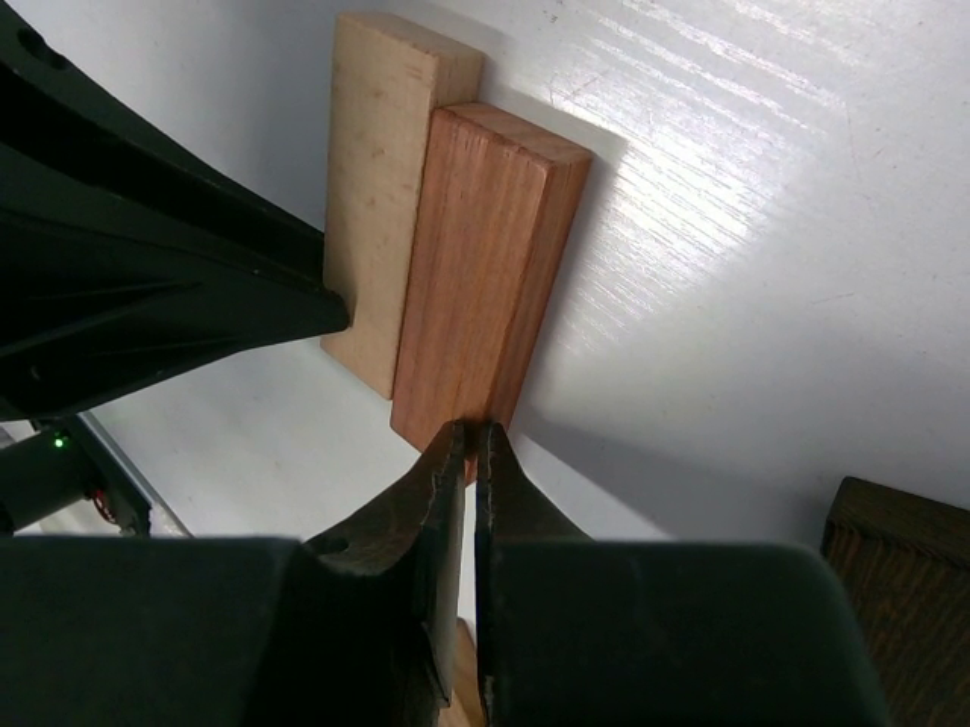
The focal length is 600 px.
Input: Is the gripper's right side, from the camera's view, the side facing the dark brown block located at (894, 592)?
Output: Yes
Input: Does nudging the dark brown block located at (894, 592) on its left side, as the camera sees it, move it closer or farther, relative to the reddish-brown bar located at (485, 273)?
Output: Farther
